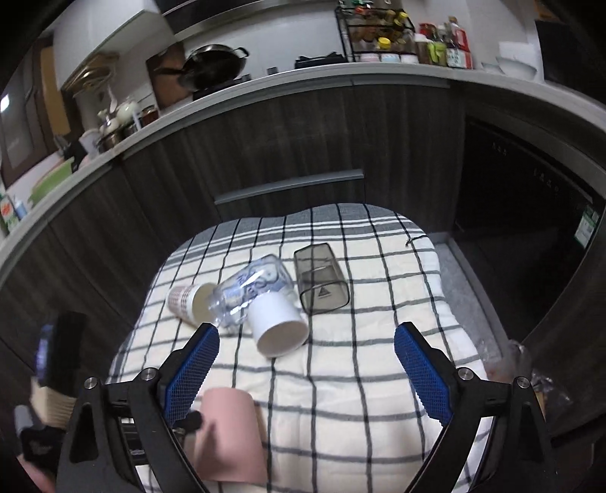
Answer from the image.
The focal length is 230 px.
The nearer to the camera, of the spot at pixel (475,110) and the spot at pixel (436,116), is the spot at pixel (475,110).
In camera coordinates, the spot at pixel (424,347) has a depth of 3.4 in.
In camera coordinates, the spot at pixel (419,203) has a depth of 33.6 in.
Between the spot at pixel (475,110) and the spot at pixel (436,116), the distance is 6.0 in.
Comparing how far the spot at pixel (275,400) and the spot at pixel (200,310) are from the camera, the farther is the spot at pixel (200,310).
